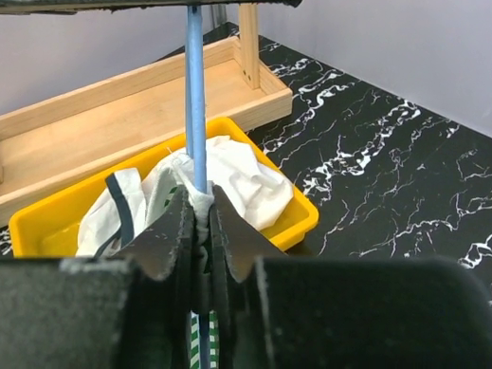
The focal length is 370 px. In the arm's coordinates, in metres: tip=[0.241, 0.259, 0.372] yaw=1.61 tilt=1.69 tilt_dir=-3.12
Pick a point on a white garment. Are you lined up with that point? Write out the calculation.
White garment: pixel (258, 191)
Spot straight below the gripper: (202, 193)
Gap right in the picture: about 0.035 m
Gap up in the picture: about 0.228 m
Picture right, in the arm's axes = (cos(yaw), sin(yaw)) = (cos(1.61), sin(1.61)) = (-0.039, 0.999)
Picture up, in the arm's axes = (-sin(yaw), cos(yaw)) = (-0.999, -0.039)
Move = gap right * picture right + gap up * picture up = 0.035 * (-0.039, 0.999) + 0.228 * (-0.999, -0.039) = (-0.229, 0.026) m
New position = tip + move = (0.241, 0.259) + (-0.229, 0.026) = (0.012, 0.285) m
Length of the move = sqrt((-0.229)^2 + 0.026^2) = 0.230 m
Lined up (within 0.02 m)? 0.230 >= 0.02, so no
